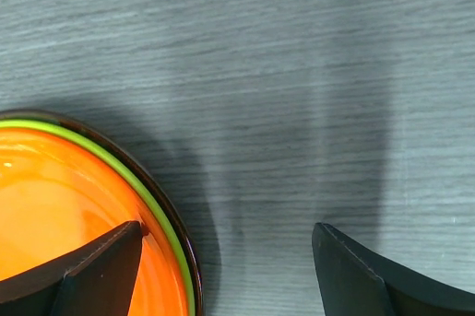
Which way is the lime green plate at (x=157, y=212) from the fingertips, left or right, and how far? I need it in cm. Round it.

Left: 3cm.

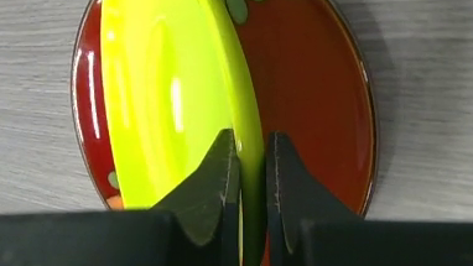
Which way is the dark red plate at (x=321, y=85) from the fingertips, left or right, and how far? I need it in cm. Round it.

Right: 2cm.

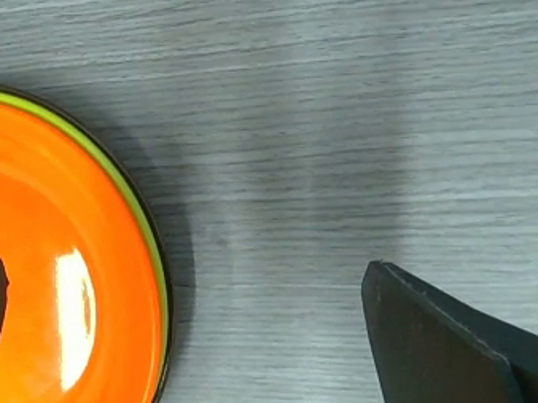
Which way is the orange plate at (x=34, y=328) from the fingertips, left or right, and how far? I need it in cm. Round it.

Left: 6cm.

